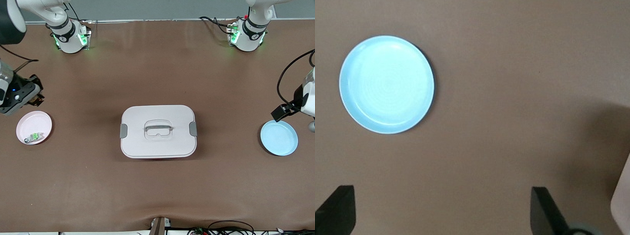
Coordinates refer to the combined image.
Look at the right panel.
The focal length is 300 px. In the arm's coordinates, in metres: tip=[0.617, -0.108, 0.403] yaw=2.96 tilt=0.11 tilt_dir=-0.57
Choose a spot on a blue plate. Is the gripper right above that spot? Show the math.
Blue plate: at (387, 96)
Going straight down, the gripper lands at: (478, 113)
Offset right in the image: about -0.173 m
Offset up in the image: about 0.034 m
Image right, in the arm's axes = (cos(yaw), sin(yaw)) = (cos(2.96), sin(2.96)) = (-0.984, 0.181)
Image up, in the arm's axes = (-sin(yaw), cos(yaw)) = (-0.181, -0.984)
Move = offset right * image right + offset up * image up = -0.173 * (-0.984, 0.181) + 0.034 * (-0.181, -0.984) = (0.164, -0.065) m
New position = tip + move = (0.617, -0.108) + (0.164, -0.065) = (0.781, -0.173) m
Distance to move = sqrt(0.164^2 + (-0.065)^2) = 0.176 m
Lined up (within 0.02 m)? 0.176 >= 0.02, so no
